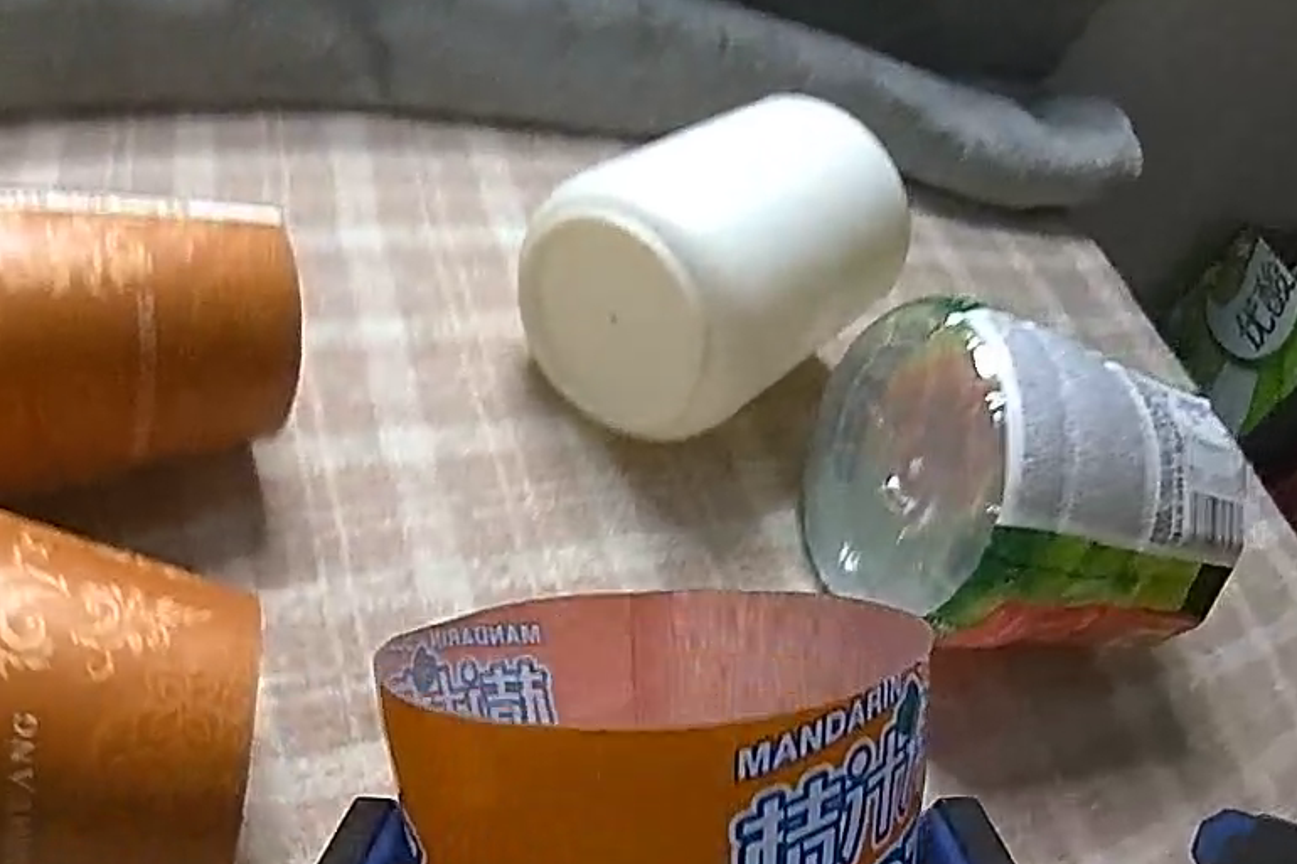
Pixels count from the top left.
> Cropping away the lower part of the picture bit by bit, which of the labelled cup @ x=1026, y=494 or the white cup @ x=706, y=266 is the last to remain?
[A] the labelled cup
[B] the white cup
B
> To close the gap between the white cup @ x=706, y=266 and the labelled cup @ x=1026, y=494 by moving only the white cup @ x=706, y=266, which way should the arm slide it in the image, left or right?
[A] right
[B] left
A
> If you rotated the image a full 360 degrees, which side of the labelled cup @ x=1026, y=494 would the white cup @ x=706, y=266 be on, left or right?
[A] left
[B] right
A
